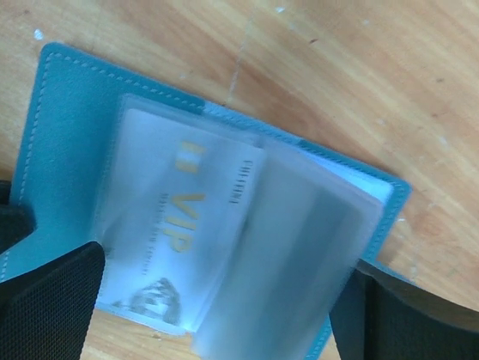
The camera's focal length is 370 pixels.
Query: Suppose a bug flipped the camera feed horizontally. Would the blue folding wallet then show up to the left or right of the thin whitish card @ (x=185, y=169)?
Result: Right.
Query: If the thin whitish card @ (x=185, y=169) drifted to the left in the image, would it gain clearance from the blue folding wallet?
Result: No.
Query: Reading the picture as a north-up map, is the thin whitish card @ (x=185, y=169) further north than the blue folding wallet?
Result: No.
